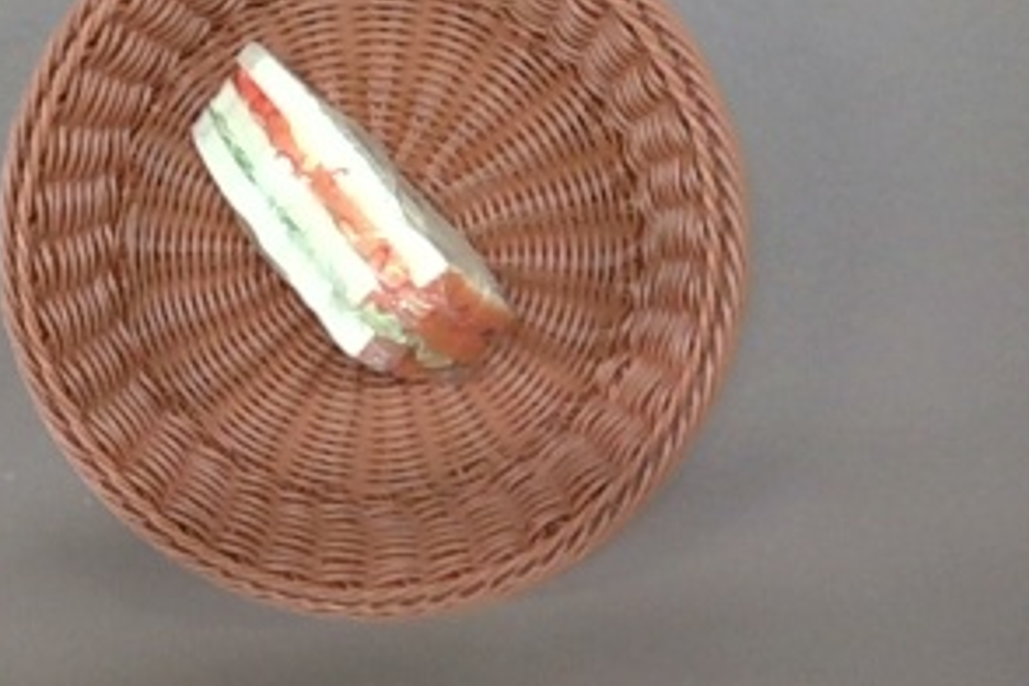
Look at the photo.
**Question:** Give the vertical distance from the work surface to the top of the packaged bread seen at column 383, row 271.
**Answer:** ~13.1 centimetres

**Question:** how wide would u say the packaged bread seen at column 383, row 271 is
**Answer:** ~5.4 centimetres

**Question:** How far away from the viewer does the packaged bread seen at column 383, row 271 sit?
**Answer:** ~46.1 centimetres

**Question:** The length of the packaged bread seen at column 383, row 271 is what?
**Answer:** ~14.6 centimetres

